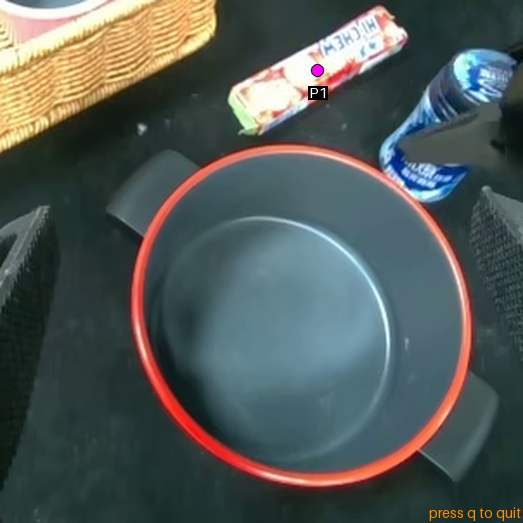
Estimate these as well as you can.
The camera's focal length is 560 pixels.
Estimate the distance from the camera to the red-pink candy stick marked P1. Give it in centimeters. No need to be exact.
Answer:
The red-pink candy stick marked P1 sits about 34 centimetres away.
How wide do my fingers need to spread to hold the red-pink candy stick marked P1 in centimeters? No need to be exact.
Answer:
Roughly 3 centimetres.
